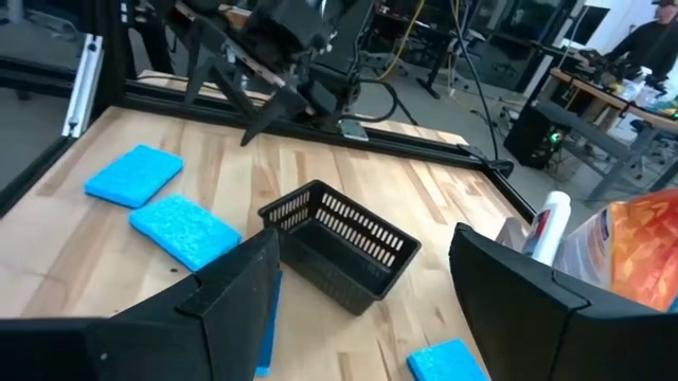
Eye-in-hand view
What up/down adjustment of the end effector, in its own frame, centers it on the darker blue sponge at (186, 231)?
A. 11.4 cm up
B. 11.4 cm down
B
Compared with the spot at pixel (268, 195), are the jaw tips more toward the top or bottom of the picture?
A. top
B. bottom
B
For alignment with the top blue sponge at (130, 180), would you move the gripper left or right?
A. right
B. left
B
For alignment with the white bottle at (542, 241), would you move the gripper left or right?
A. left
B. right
B
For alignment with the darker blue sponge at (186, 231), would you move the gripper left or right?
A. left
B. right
A
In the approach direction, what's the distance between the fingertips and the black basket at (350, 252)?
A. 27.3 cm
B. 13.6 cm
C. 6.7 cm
A
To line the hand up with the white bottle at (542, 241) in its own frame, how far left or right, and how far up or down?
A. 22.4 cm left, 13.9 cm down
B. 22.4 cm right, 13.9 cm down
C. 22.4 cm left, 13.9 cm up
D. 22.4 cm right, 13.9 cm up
B
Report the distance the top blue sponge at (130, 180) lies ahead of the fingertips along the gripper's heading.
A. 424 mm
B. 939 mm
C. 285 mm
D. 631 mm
C
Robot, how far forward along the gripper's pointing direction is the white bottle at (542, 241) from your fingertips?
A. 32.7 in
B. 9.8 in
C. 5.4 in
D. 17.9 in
B
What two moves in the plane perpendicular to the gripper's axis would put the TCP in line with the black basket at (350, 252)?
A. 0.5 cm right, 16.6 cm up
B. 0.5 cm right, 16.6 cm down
B
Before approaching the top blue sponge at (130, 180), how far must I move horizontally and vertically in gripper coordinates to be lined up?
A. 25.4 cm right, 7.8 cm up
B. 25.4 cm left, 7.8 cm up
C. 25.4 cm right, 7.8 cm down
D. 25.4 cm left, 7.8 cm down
D
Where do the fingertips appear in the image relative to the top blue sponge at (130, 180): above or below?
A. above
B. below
B
